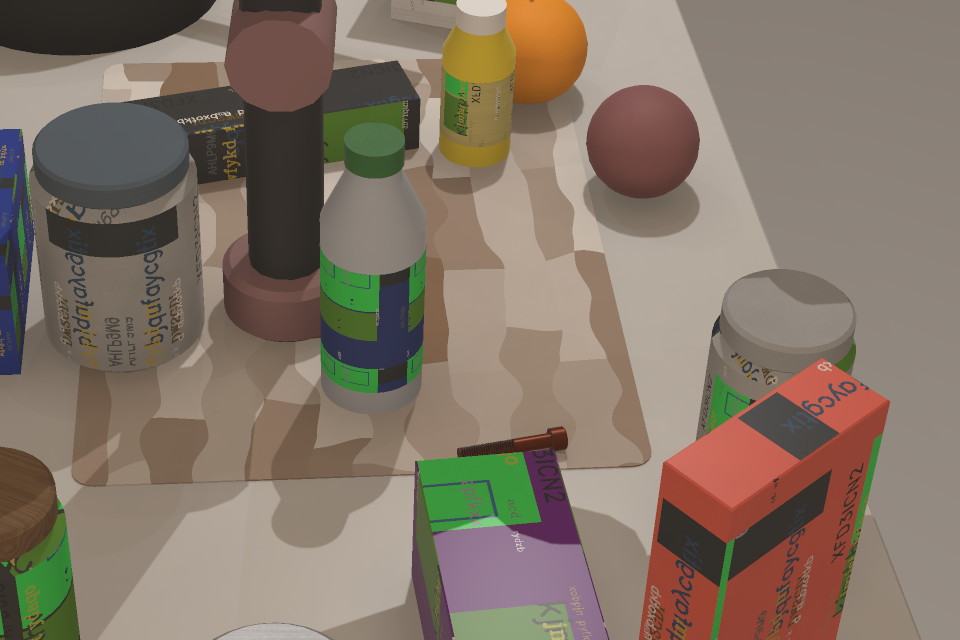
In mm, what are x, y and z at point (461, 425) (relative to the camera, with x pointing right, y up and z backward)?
(-10, -56, -1066)

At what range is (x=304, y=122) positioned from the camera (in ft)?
3.409

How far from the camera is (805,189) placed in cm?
272.6

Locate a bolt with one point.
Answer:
(520,444)

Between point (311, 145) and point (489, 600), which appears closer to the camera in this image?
point (489, 600)

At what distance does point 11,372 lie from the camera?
3.547 ft

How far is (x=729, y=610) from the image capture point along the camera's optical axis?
2.683 feet

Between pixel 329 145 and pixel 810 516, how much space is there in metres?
0.504

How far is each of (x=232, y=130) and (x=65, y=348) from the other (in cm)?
19.4

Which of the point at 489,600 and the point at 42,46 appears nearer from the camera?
the point at 489,600

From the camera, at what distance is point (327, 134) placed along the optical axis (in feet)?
4.044

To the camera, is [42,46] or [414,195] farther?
[42,46]

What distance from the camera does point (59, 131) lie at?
3.424ft

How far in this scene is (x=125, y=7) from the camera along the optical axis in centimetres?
131.9

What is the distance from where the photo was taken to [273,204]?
3.502 feet

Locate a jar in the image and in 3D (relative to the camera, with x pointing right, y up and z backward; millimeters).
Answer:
[117, 236], at (-183, 42, -1023)

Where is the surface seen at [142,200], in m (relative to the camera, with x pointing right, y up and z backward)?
(-0.170, 0.060, -1.019)

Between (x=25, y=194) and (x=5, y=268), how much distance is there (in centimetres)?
11.1

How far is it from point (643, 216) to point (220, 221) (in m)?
0.253
